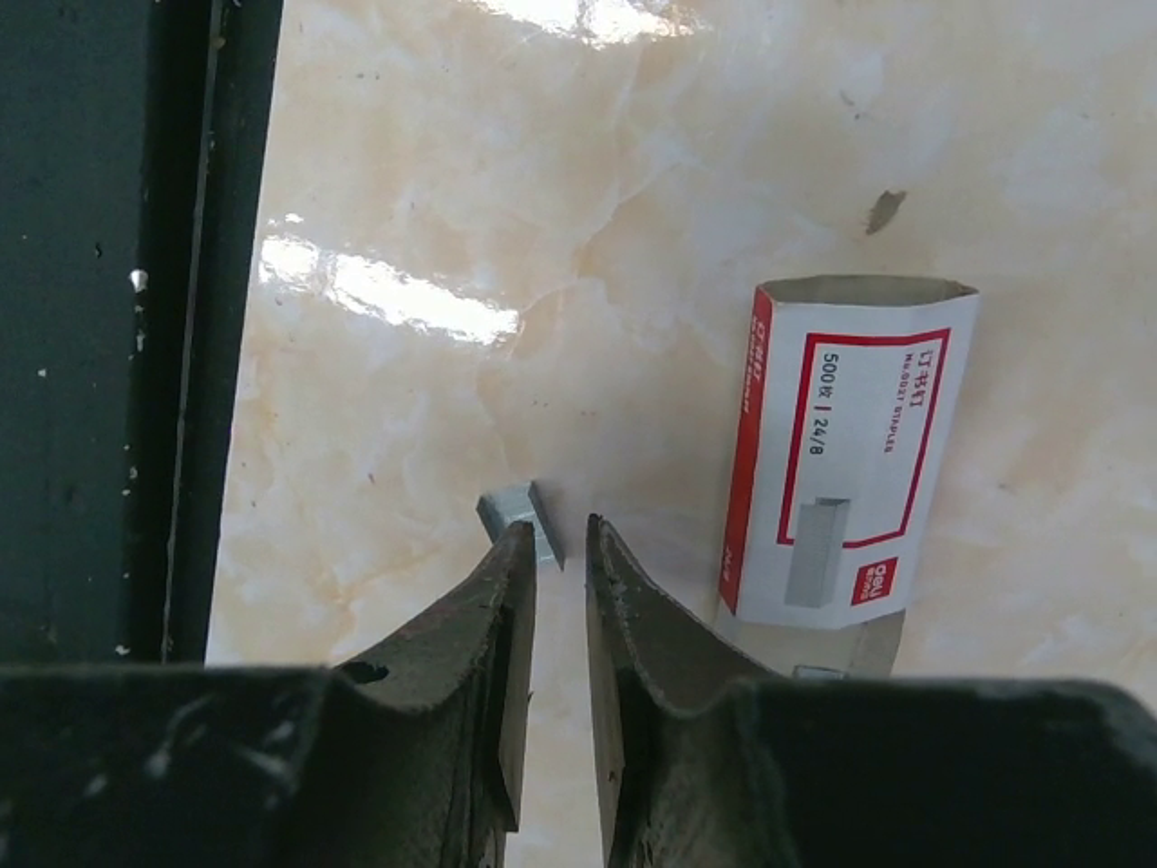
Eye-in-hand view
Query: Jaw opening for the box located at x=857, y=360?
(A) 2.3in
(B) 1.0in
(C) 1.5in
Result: C
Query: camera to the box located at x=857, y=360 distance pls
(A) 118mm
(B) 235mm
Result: A
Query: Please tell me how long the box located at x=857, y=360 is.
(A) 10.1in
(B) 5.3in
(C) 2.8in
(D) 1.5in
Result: C
